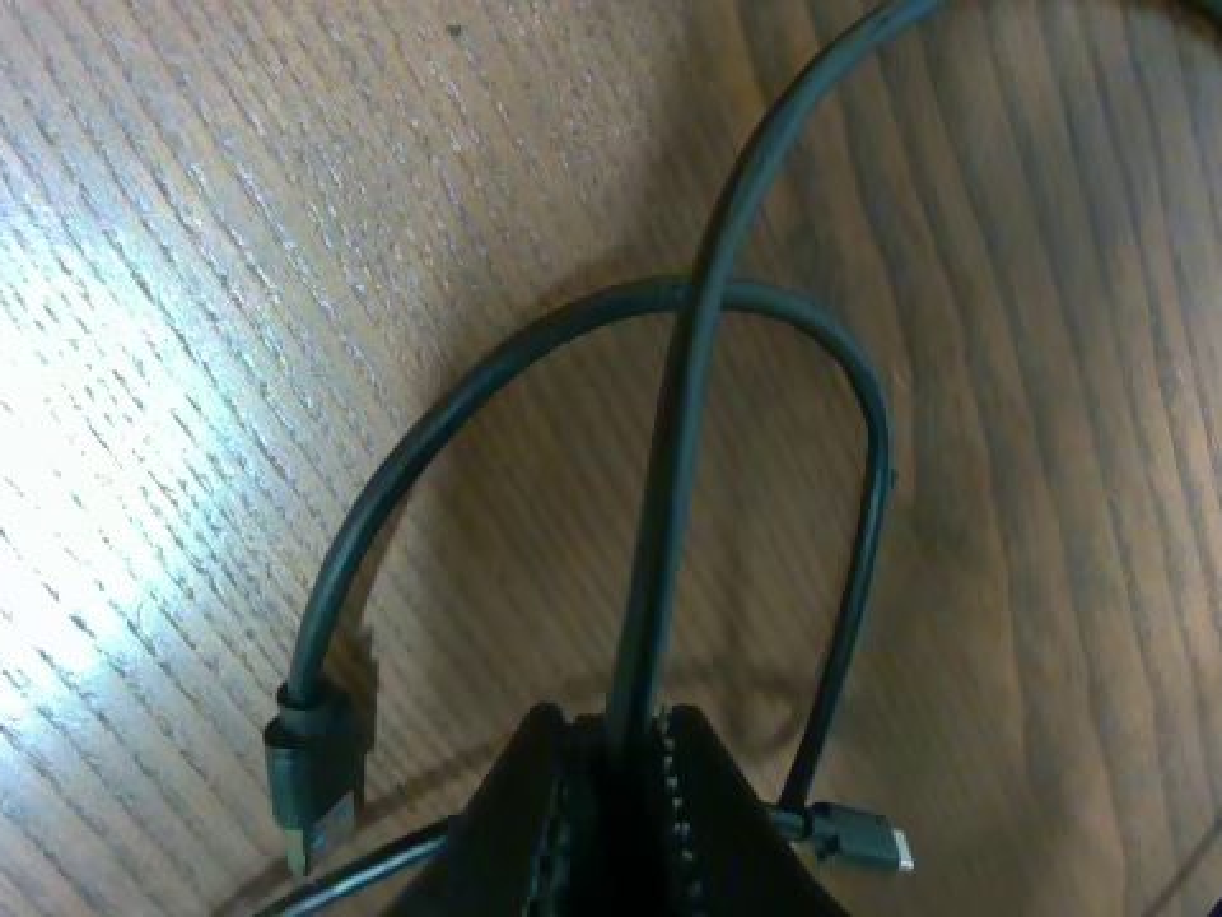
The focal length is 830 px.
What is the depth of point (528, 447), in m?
0.139
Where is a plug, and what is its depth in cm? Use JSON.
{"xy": [314, 729], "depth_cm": 13.4}
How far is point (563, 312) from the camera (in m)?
0.134
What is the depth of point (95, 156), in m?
0.112
